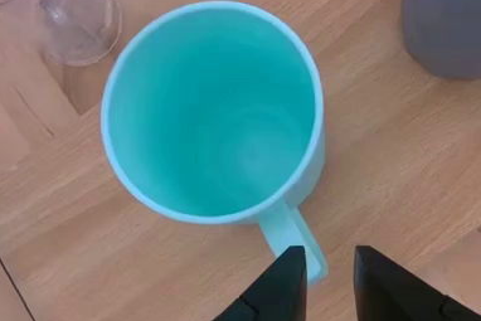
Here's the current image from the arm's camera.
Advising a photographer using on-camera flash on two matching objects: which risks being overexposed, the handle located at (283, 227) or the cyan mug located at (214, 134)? the handle
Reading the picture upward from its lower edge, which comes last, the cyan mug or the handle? the cyan mug
